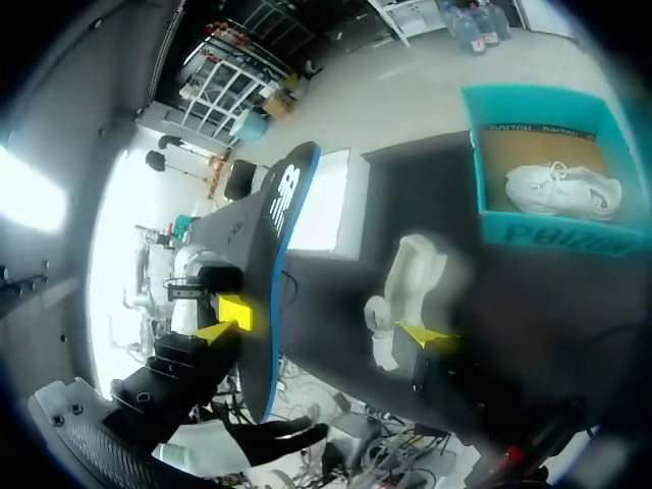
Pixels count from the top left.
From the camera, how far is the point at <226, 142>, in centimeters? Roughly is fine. 425 centimeters.
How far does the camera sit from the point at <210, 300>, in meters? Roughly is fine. The camera is 0.23 meters from the point at <210, 300>.
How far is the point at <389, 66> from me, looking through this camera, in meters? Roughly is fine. 1.64 meters or so.
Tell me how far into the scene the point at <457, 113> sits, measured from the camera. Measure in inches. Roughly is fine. Depth: 43 inches.
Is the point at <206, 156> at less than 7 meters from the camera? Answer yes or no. yes
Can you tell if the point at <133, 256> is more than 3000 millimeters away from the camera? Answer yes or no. no
